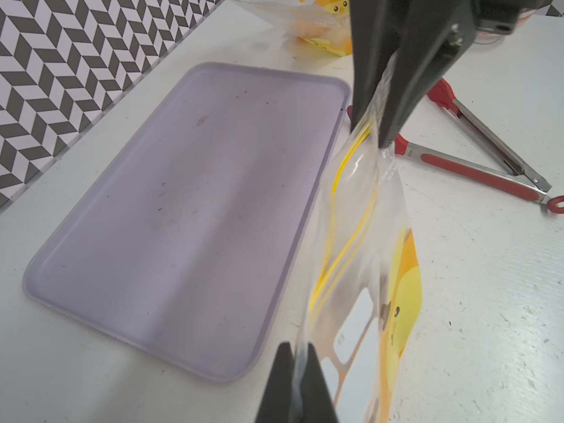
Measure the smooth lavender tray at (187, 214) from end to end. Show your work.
True size ~ 38.4 cm
Edge pixels: (129, 344), (249, 67)
Apparent size = sqrt((249 - 129)**2 + (344 - 67)**2) = 302 px
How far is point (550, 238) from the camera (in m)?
0.292
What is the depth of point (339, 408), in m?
0.130
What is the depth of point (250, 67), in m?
0.507
